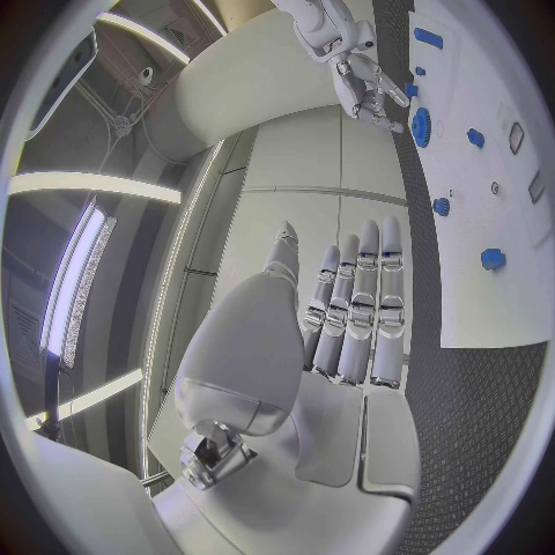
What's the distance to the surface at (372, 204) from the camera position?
Approximately 95.0 centimeters
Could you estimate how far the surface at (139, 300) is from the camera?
Approximately 140.5 centimeters
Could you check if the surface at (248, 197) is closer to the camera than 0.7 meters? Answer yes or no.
No
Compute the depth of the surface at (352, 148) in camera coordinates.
Approximately 106.9 centimeters
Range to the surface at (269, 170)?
Approximately 126.6 centimeters
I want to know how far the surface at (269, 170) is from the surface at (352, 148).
Approximately 73.0 centimeters
